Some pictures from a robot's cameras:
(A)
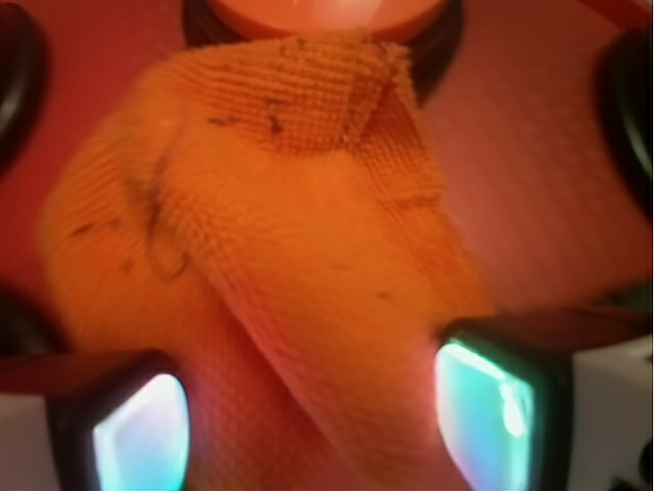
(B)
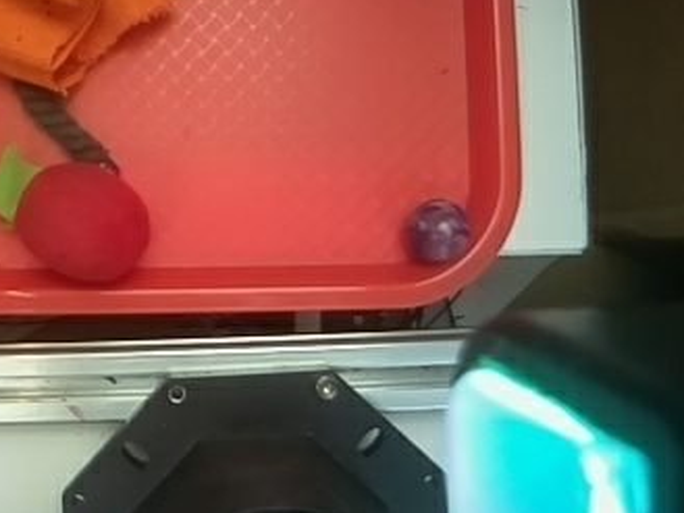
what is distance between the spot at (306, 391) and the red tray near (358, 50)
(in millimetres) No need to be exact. 148 mm.
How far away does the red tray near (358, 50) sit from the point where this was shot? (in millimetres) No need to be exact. 305 mm.
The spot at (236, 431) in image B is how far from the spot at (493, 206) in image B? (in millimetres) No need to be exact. 145 mm.
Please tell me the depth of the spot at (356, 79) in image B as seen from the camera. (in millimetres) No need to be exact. 306 mm.
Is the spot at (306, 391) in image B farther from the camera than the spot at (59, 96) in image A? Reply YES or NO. YES.
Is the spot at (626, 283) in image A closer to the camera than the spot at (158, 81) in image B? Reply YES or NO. YES.
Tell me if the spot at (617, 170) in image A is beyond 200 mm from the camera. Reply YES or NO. NO.
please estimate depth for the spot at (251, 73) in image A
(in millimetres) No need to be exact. 70 mm.
